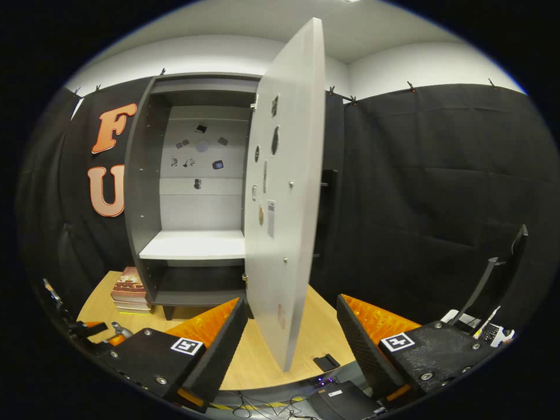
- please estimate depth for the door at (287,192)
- 22.9 centimetres.
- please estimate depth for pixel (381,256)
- 101.0 centimetres.
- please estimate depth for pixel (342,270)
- 129.4 centimetres.
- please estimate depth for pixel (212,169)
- 77.5 centimetres.
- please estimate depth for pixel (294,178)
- 20.8 centimetres.
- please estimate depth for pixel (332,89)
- 116.3 centimetres.
